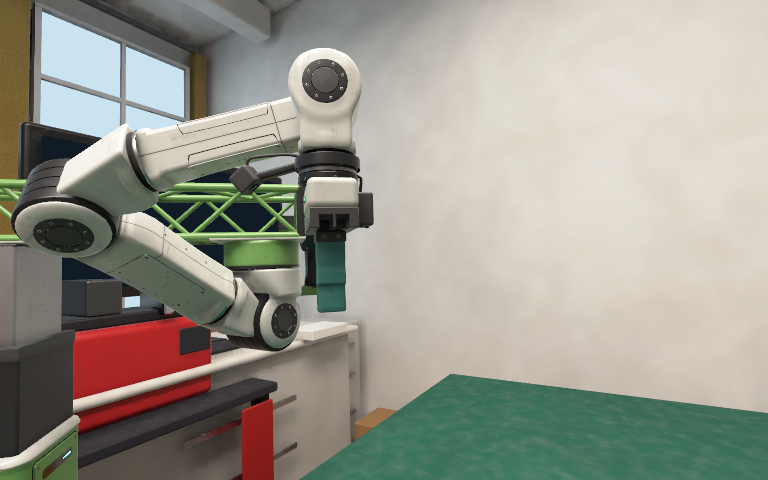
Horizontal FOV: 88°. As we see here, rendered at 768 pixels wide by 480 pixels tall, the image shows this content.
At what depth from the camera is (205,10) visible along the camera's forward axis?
9.783 ft

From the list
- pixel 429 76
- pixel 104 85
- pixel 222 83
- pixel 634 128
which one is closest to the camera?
pixel 634 128

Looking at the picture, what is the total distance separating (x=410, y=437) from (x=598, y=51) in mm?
2187

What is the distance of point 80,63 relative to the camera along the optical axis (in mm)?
3018

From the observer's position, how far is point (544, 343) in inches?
88.73

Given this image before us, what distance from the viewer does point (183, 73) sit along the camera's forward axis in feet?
12.28

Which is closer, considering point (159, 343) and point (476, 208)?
point (159, 343)

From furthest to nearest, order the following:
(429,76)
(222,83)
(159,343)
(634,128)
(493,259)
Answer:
(222,83) > (429,76) > (493,259) > (634,128) > (159,343)

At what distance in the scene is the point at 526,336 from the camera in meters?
2.30

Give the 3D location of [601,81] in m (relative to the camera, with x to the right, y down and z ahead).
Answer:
(1.169, -0.852, 2.148)

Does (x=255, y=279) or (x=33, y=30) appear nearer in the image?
(x=255, y=279)

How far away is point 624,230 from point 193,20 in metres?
3.77

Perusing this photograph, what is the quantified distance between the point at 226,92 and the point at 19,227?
3.73 meters

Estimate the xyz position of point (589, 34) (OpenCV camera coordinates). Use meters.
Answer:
(1.123, -1.123, 2.184)

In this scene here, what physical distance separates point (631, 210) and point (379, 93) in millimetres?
1781

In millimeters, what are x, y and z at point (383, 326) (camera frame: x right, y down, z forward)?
(-3, 604, 2793)

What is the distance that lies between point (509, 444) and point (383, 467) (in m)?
0.33

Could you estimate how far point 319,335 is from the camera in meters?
2.07

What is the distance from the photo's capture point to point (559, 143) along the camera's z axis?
7.367 feet

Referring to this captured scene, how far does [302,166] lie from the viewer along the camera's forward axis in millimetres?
411

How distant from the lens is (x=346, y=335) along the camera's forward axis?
246.7 cm

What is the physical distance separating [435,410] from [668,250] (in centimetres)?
152.8

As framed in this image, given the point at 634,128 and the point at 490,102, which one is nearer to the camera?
the point at 634,128
